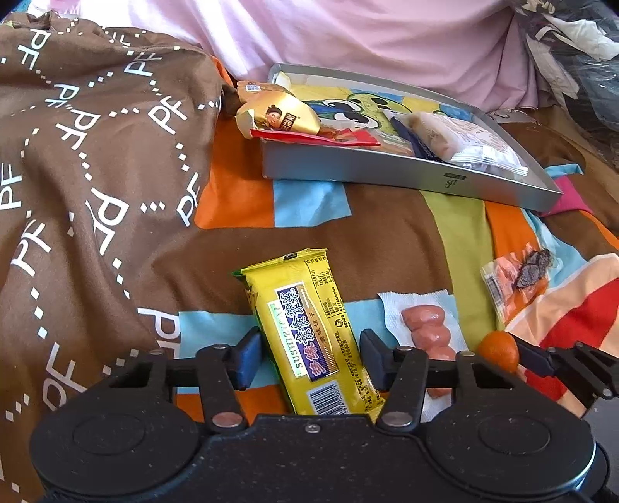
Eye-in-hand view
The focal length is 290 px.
**At which pixel can you see the grey tin tray, and how far away, in millimeters? If something is missing from the image, reply 'NOT_FOUND'.**
(387, 174), 226 mm

**Point to a yellow biscuit packet, then give the depth in millimeters. If something is missing from the image, reply 'NOT_FOUND'.**
(305, 309), 143 mm

**Locate a gold-wrapped snack with one point. If something is missing from the image, reply 'NOT_FOUND'.**
(279, 115)

**The point at (420, 322) vs the white packet at (464, 139): is the first one nearer the camera? If something is missing from the image, reply 'NOT_FOUND'.**
yes

**Checking: how far is the point at (243, 54) from my camera right now? No need to be exact.**
Looks like 318 mm.

